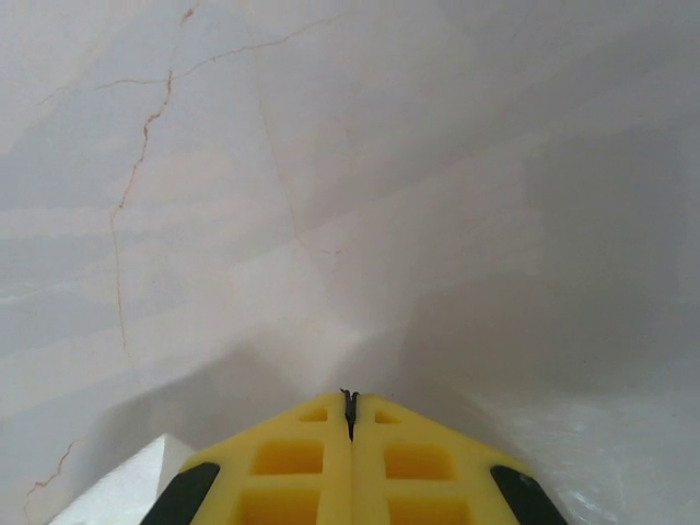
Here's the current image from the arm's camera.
Which has more distance from the camera: the spot at pixel 492,147 or the spot at pixel 144,438? Format: JSON
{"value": "spot at pixel 144,438"}
Need depth of the spot at pixel 673,363 from the camera. Give it in centimetres. Roughly is fine. Format: JSON
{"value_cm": 8}
What distance is there between the spot at pixel 144,438 and the spot at pixel 208,418? Give it in centimetres. Roughly is fine. Format: JSON
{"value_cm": 4}
depth of the spot at pixel 266,199
Give it in centimetres. Roughly is fine. Format: JSON
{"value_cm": 12}
Distance between the spot at pixel 371,284 and the spot at pixel 673,363 please
Give it in centimetres. Roughly is fine. Format: JSON
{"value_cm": 6}
what is distance between the spot at pixel 27,376 and the spot at pixel 492,147
Give it in centimetres. Roughly is fine. Format: JSON
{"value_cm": 22}
Of the spot at pixel 208,418 and the spot at pixel 27,376, which is a longer way from the camera? Format: JSON
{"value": "spot at pixel 27,376"}
So how far away from us is the spot at pixel 371,284 in this picture? Give it in centimetres. Roughly is fine. Format: JSON
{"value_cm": 11}
